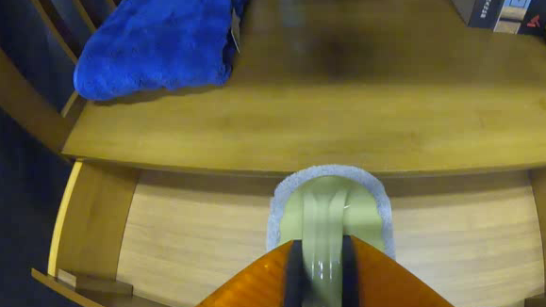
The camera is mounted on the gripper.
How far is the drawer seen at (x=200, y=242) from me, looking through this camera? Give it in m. 0.333 metres
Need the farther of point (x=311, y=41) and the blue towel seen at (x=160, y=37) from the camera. point (x=311, y=41)
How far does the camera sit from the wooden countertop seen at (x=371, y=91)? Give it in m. 0.245 metres
